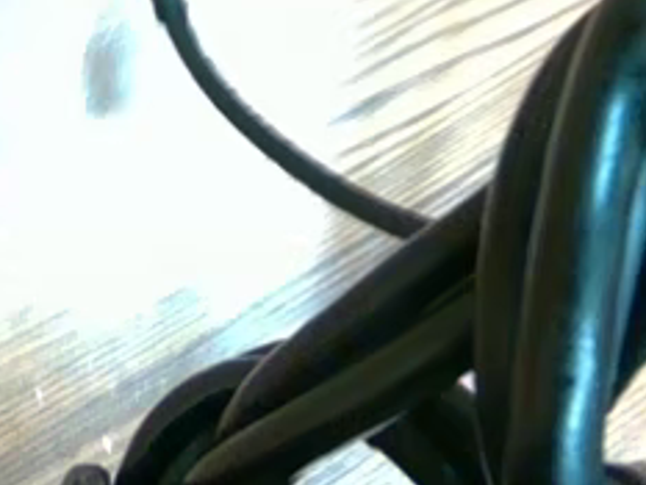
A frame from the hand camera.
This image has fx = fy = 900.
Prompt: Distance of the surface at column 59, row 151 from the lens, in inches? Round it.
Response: 10 inches

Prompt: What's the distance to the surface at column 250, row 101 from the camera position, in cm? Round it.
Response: 26 centimeters

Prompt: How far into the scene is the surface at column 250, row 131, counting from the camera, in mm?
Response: 262 millimeters

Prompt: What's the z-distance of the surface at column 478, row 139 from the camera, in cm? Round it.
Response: 28 centimeters

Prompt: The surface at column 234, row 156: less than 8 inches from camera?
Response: no

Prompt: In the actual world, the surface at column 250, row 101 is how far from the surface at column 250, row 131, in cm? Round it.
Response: 1 centimeter

